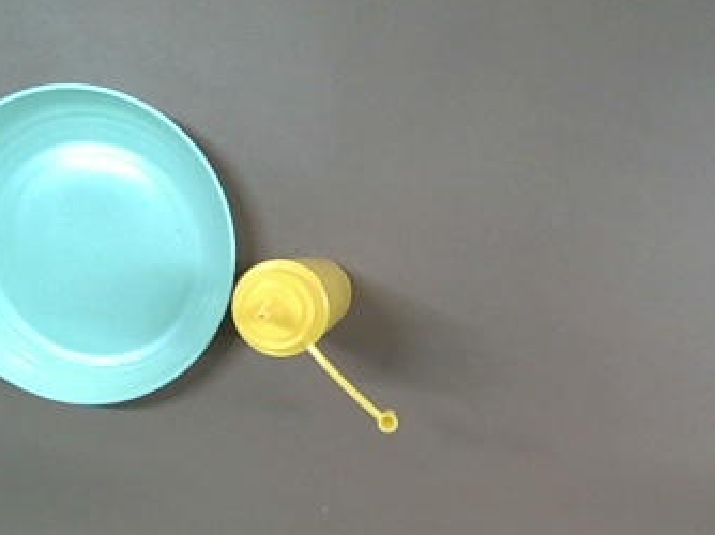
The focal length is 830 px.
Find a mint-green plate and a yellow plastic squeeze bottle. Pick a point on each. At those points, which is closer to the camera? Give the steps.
Mint-green plate: pixel (78, 221), depth ≈ 53.6 cm
Yellow plastic squeeze bottle: pixel (287, 298), depth ≈ 39.4 cm
Comparison: 39.4 < 53.6
Closer to the camera: yellow plastic squeeze bottle
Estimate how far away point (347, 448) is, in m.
0.562
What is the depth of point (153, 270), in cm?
54.0
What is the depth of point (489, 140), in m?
0.525
